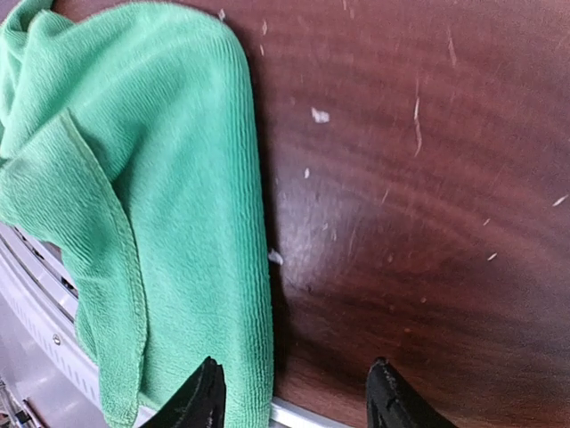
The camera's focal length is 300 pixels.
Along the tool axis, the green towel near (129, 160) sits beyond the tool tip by 5.0 centimetres.
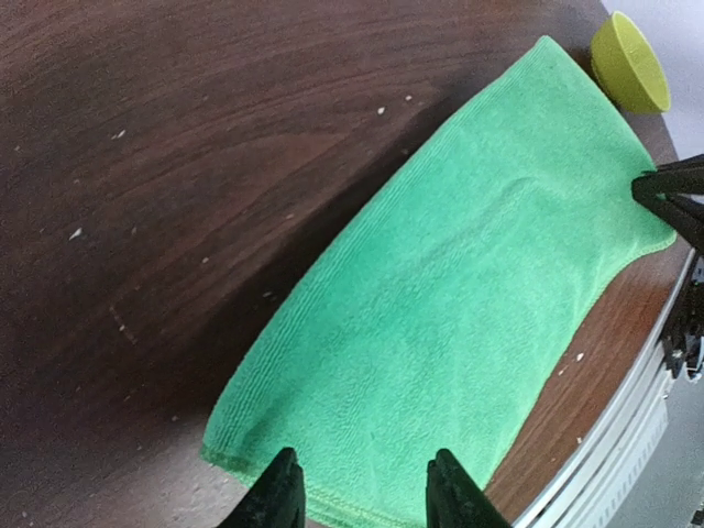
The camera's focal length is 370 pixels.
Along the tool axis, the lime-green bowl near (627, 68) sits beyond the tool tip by 22.9 centimetres.
